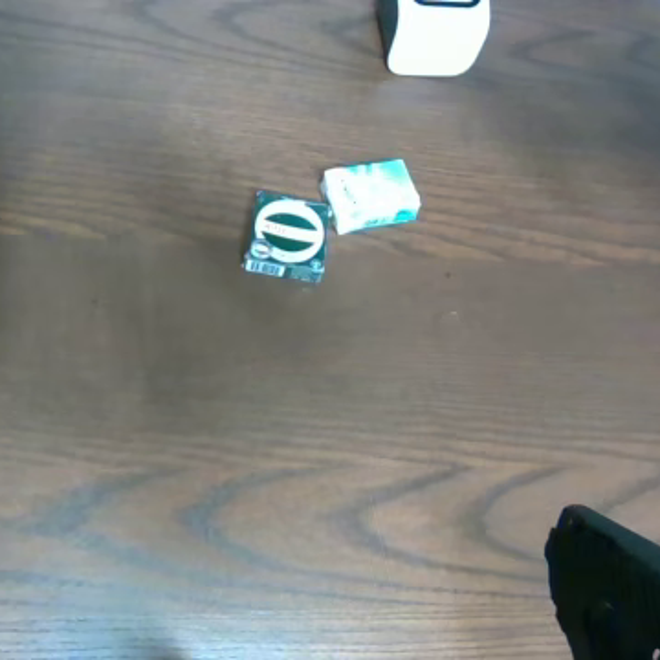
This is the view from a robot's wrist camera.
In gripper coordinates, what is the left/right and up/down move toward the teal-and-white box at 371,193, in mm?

94mm right, then 42mm down

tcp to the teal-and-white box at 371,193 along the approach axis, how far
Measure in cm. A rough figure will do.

42cm

